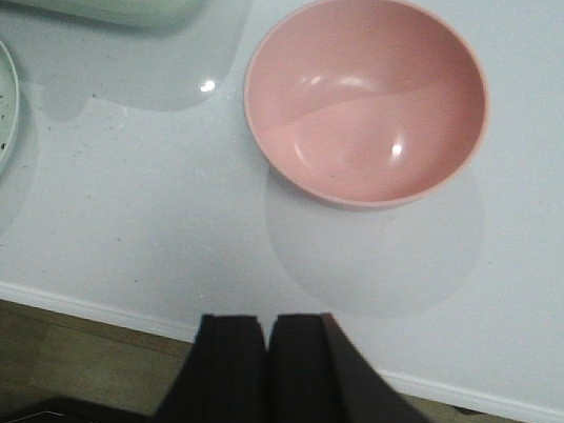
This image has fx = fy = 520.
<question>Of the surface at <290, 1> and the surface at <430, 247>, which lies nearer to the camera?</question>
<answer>The surface at <430, 247>, I think.</answer>
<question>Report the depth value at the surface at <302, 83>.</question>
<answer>Around 34.3cm.</answer>
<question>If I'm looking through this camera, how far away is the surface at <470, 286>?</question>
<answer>31.6cm or so.</answer>
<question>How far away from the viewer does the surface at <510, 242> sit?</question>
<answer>I'd say 32.5cm.</answer>
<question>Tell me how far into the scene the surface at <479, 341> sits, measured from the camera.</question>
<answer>30.5cm from the camera.</answer>
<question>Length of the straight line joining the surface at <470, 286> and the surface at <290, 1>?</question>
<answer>Just about 23.5cm.</answer>
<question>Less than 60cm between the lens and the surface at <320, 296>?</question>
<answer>yes</answer>
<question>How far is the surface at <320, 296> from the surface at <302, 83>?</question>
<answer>13.9cm or so.</answer>
